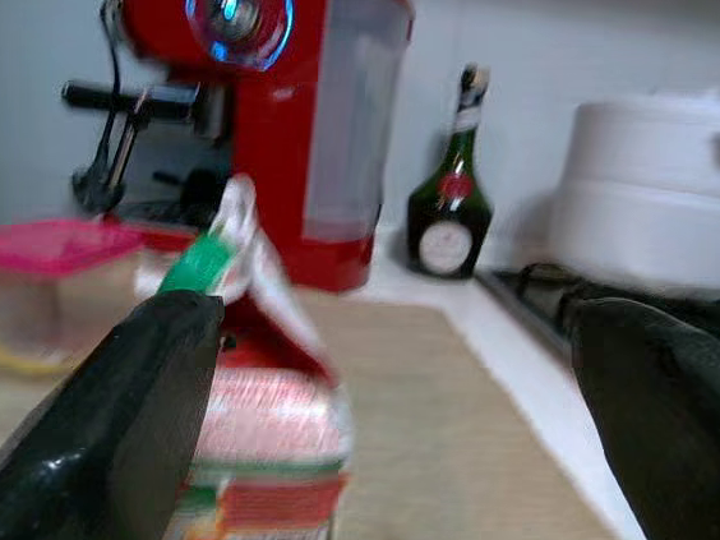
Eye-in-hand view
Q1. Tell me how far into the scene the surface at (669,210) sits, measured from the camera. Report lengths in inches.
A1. 17.5 in

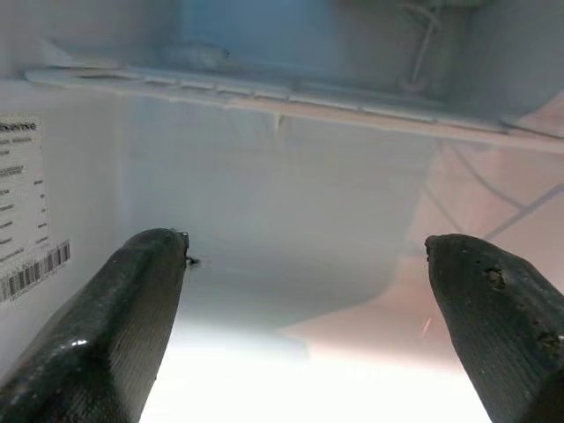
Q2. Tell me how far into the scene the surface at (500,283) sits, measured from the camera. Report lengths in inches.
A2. 2.8 in

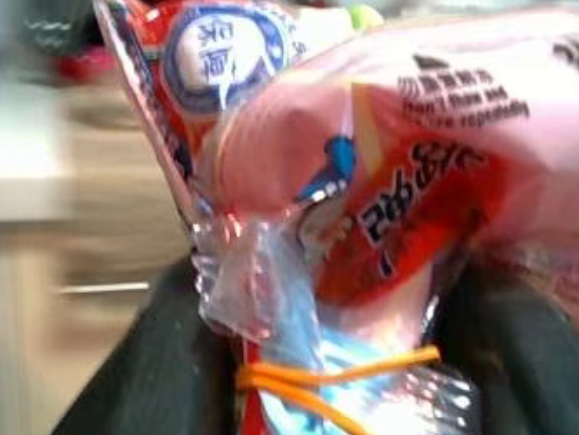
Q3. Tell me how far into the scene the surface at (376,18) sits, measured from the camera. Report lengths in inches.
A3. 3.5 in

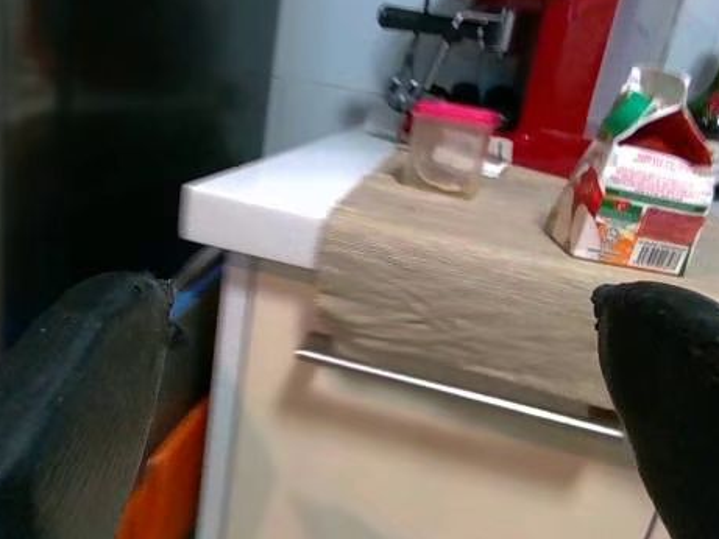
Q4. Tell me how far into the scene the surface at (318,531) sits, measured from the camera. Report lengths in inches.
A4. 18.5 in

